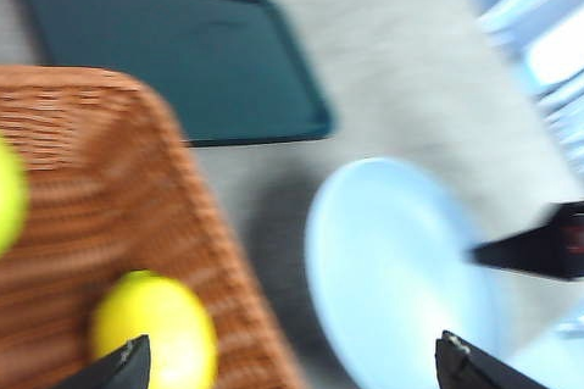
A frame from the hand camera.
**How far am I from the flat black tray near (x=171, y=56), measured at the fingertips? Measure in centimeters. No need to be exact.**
About 38 centimeters

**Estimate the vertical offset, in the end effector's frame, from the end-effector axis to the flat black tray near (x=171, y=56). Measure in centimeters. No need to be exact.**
5 centimeters up

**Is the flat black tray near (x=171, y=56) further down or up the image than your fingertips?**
Up

